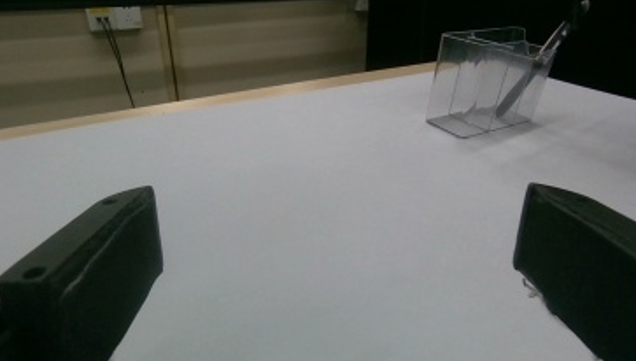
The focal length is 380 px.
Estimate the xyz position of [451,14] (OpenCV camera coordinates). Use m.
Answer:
(0.485, -0.606, 1.397)

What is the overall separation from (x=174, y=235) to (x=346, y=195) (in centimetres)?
13.6

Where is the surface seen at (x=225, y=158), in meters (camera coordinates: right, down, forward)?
(-0.088, -0.021, 0.354)

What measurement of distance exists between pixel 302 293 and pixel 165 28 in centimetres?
140.6

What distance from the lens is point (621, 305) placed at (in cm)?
6.7

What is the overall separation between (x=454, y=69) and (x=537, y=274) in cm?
35.7

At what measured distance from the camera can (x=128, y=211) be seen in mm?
78

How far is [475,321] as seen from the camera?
0.212 metres

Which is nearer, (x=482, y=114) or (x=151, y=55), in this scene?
(x=482, y=114)

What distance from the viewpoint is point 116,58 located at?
1.292 meters

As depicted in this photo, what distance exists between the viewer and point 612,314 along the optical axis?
2.71 inches

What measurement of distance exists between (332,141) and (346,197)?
0.341 ft

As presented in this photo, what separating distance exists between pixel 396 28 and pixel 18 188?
143.1 cm

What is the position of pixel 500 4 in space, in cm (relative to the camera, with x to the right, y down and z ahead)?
(56.6, -54.9, 119.5)

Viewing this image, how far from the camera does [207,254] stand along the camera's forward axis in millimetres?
244

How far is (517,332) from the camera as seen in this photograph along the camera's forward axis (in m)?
0.207

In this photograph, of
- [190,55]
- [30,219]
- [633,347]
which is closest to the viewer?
[633,347]

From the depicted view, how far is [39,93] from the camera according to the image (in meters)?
1.204

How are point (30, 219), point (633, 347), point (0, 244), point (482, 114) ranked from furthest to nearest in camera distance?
point (482, 114)
point (30, 219)
point (0, 244)
point (633, 347)

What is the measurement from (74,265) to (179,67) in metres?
1.553

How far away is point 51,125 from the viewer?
454 mm

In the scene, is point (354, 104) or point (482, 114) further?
point (354, 104)

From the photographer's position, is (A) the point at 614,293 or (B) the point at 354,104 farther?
(B) the point at 354,104
